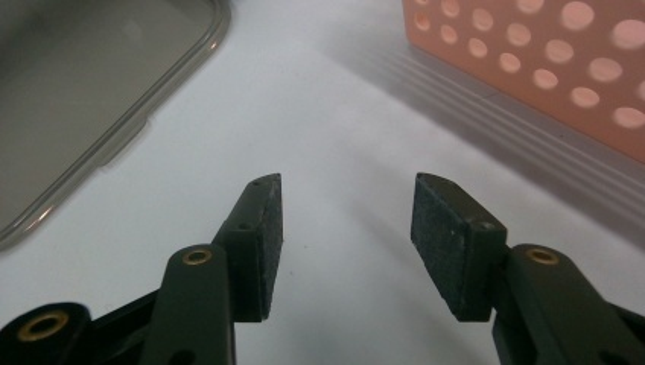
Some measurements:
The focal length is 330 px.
estimated depth of the lid located at (x=93, y=99): 23.3 centimetres
more remote of the spot at (x=196, y=181) and the spot at (x=75, y=28): The spot at (x=75, y=28)
the spot at (x=534, y=259) depth from viewpoint: 6.7 centimetres
camera range to the spot at (x=546, y=149): 14.1 centimetres
the spot at (x=580, y=17) depth from viewpoint: 10.0 centimetres
farther target (the spot at (x=508, y=256), the spot at (x=111, y=60)): The spot at (x=111, y=60)
the lid located at (x=93, y=99) ↔ the spot at (x=534, y=259) distance: 27.5 centimetres
